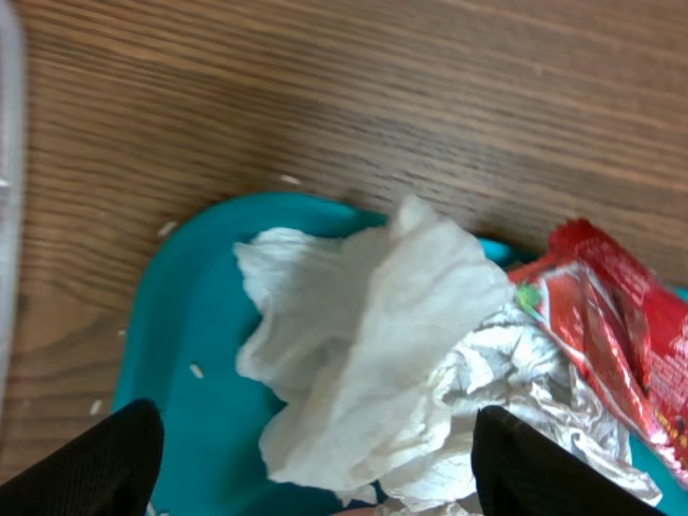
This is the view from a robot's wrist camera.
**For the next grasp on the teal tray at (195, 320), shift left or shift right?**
Left.

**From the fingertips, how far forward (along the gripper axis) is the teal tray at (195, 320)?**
Approx. 0.069 m.

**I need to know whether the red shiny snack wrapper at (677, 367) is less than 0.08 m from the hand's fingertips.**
No.

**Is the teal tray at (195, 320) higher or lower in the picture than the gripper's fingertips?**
Higher.

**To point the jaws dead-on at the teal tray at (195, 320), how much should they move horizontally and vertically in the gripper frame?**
0.044 m to the left / 0.020 m down.

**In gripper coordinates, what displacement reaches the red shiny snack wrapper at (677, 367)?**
0.124 m to the right / 0.031 m down / 0.056 m forward.

